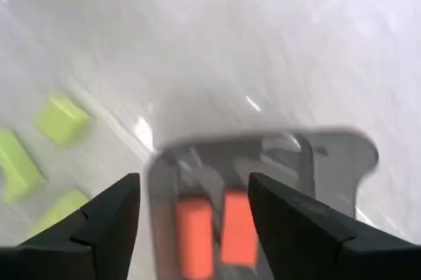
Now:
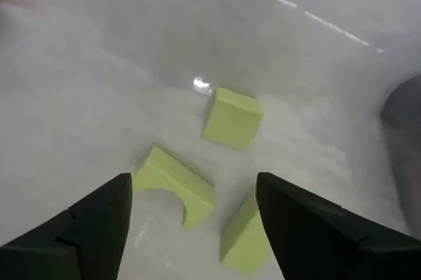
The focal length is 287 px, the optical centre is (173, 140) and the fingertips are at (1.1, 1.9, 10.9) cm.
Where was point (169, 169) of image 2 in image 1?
[5, 144]
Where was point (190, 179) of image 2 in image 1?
[19, 159]
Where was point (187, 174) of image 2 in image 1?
[20, 154]
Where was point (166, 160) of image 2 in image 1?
[7, 137]
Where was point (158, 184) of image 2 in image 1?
out of view
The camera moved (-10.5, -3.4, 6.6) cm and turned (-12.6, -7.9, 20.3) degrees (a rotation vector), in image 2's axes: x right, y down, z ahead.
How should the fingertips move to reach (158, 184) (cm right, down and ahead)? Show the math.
In image 1: out of view, so can't triangulate
Depth ≈ 20.4 cm
Right of the camera = (x − centre x) × depth ÷ focal length = (158 − 173) × 20.4 ÷ 287 = -1.1 cm
Down from the camera = (y − centre y) × depth ÷ focal length = (184 − 140) × 20.4 ÷ 287 = 3.1 cm
From the fingertips = (right, down, depth) − fingertips = (-1.1, 3.1, 20.4) − (1.1, 1.9, 10.9) = (-2.2, 1.2, 9.5) cm
Between the fingers? no
